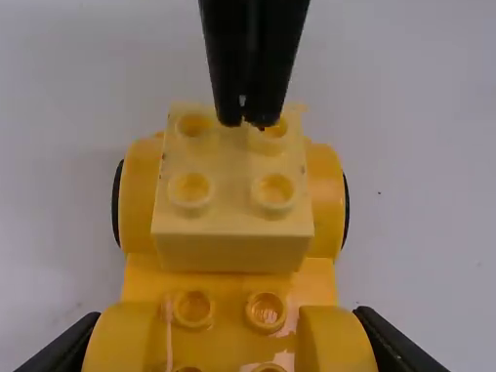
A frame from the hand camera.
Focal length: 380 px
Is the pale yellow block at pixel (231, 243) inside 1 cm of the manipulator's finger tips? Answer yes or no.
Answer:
No
